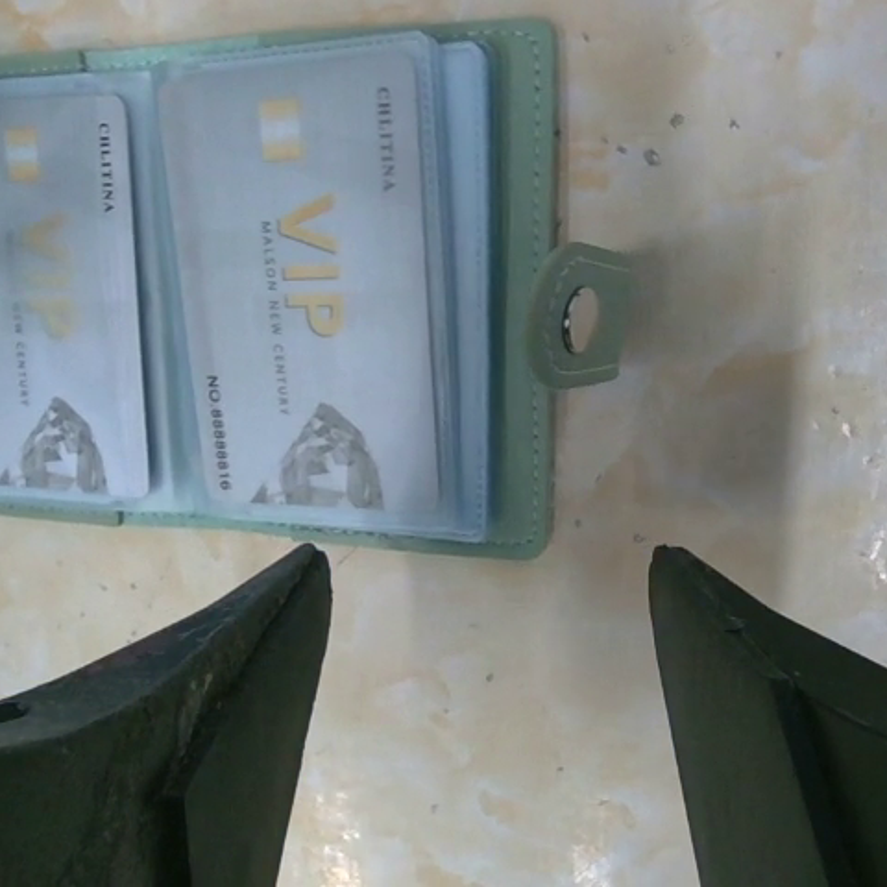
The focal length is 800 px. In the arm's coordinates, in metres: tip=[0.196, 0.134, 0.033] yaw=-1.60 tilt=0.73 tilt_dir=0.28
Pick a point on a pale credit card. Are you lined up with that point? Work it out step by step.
Pale credit card: at (21, 185)
Spot straight below the gripper: (522, 527)
Offset right in the image ≈ -0.109 m
Offset up in the image ≈ 0.072 m
Image right, in the arm's axes = (cos(yaw), sin(yaw)) = (cos(-1.60), sin(-1.60)) = (-0.029, -1.000)
Image up, in the arm's axes = (-sin(yaw), cos(yaw)) = (1.000, -0.029)
Move = offset right × image right + offset up × image up = -0.109 × (-0.029, -1.000) + 0.072 × (1.000, -0.029) = (0.075, 0.107) m
Target = tip + move = (0.196, 0.134) + (0.075, 0.107) = (0.271, 0.241) m
Length of the move = √(0.075² + 0.107²) = 0.131 m
Lined up (within 0.02 m)? 0.131 ≥ 0.02, so no
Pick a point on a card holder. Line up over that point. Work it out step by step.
Card holder: at (516, 442)
Spot straight below the gripper: (522, 527)
Offset right in the image ≈ -0.001 m
Offset up in the image ≈ 0.019 m
Image right, in the arm's axes = (cos(yaw), sin(yaw)) = (cos(-1.60), sin(-1.60)) = (-0.029, -1.000)
Image up, in the arm's axes = (-sin(yaw), cos(yaw)) = (1.000, -0.029)
Move = offset right × image right + offset up × image up = -0.001 × (-0.029, -1.000) + 0.019 × (1.000, -0.029) = (0.019, 0.000) m
Target = tip + move = (0.196, 0.134) + (0.019, 0.000) = (0.215, 0.134) m
Length of the move = √(0.019² + 0.000²) = 0.019 m
Lined up already (within 0.02 m)? 0.019 < 0.02, so yes
